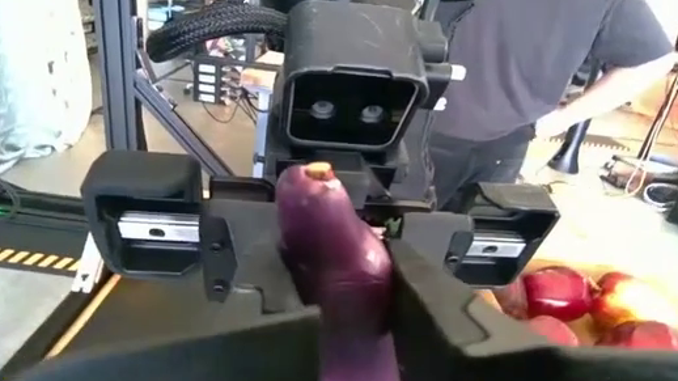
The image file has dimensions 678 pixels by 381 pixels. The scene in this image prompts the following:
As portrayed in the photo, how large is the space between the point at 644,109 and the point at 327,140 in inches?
209.92

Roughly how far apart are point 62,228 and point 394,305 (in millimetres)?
634

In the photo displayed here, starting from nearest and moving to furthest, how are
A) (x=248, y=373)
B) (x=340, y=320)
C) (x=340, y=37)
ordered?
(x=248, y=373)
(x=340, y=320)
(x=340, y=37)

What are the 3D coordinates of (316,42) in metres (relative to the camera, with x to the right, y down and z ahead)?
(-0.008, -0.049, 0.142)

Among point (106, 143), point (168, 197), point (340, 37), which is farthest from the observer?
point (106, 143)

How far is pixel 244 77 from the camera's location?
1.941 meters

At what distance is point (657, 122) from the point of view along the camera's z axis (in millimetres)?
4098

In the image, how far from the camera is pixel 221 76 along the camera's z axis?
2.048m

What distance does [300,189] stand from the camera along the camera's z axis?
8.8 centimetres

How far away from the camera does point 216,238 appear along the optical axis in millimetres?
161

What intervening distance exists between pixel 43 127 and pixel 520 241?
3.511 metres

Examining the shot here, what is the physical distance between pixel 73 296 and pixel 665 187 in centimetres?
422.3

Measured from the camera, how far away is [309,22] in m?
0.146

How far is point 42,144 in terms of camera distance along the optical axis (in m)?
2.918

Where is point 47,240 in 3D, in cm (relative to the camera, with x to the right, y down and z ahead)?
(-39.4, 6.7, 55.0)

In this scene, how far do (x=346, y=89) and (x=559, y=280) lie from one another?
0.495m

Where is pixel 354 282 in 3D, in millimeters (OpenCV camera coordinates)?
(3, 19, 88)

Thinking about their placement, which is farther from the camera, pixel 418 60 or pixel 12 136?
pixel 12 136

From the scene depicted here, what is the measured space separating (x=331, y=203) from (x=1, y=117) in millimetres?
3354

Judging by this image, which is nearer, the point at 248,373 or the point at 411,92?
the point at 248,373

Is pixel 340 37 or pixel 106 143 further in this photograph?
pixel 106 143

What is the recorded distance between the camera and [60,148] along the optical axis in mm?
3016

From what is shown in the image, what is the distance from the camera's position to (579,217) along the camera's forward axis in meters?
3.039
